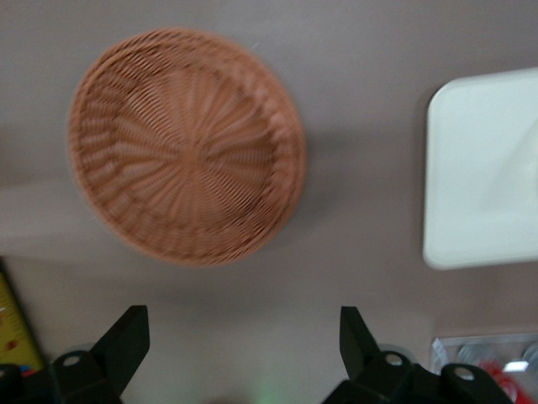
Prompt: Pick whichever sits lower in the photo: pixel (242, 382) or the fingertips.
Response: pixel (242, 382)

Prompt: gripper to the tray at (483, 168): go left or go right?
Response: right

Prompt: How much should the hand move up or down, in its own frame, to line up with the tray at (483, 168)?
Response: 0.056 metres up

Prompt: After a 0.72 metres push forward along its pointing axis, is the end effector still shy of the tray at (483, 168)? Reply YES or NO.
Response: NO

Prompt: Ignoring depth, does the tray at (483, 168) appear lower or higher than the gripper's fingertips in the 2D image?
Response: higher

